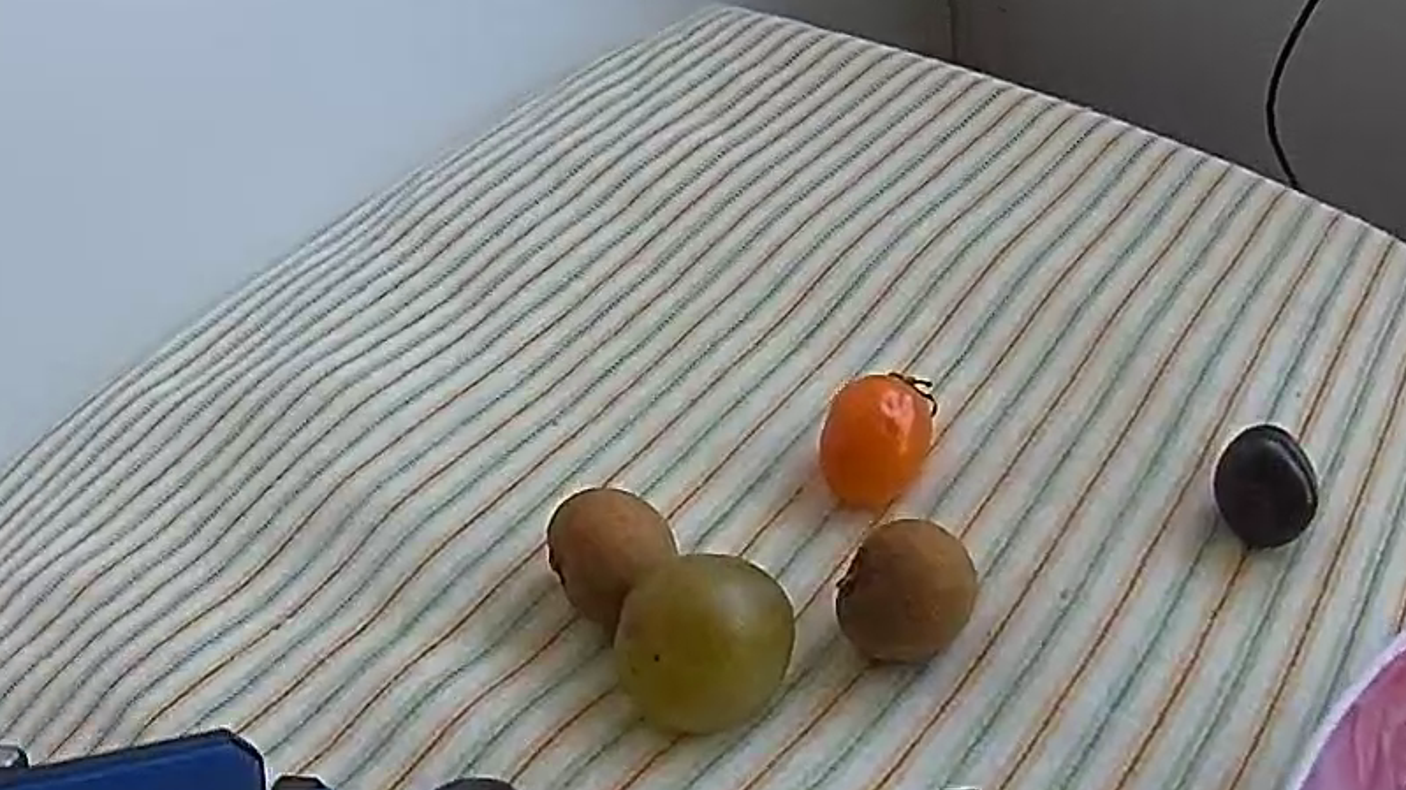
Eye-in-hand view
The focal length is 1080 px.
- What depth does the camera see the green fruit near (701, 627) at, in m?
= 0.19
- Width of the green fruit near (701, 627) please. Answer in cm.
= 3
